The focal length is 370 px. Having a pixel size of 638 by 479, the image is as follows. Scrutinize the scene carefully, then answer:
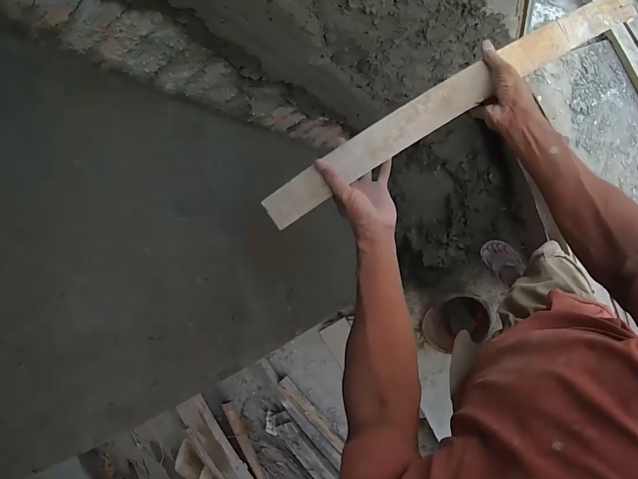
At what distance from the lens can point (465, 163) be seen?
1225 millimetres

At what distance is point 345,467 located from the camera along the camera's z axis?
31.7 centimetres

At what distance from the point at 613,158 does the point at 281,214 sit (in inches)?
35.41

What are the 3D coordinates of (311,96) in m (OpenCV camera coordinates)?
(-0.027, -0.319, 0.796)

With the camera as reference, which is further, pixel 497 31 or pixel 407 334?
pixel 497 31

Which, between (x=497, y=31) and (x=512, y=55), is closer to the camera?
(x=512, y=55)

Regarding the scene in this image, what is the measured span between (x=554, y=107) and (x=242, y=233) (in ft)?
2.839

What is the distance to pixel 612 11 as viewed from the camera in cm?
36.4

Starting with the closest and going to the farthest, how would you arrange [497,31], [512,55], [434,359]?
[512,55] < [497,31] < [434,359]

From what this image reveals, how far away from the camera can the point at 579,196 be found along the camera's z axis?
337mm

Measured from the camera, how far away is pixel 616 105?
0.755 meters

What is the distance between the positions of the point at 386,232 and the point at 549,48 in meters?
0.375

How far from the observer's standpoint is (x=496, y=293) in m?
1.249

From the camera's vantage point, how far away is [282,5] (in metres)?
0.472

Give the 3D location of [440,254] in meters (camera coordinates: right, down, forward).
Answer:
(0.434, 0.057, 1.273)

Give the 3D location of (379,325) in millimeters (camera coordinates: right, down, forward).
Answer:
(71, 108, 448)

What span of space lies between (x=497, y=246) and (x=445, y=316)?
32.5cm

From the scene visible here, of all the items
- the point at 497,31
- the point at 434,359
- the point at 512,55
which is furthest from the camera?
the point at 434,359

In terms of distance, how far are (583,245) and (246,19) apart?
55.2 cm

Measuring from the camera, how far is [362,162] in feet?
1.704

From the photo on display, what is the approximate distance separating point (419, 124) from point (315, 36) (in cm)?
27.2

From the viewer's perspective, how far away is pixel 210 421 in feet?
6.257
